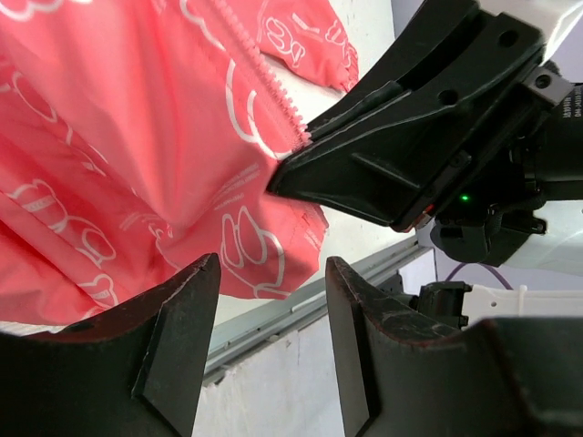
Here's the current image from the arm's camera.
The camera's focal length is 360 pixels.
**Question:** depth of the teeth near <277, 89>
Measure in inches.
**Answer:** 5.0 inches

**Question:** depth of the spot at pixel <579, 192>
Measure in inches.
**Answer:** 8.9 inches

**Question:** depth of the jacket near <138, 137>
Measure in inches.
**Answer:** 5.4 inches

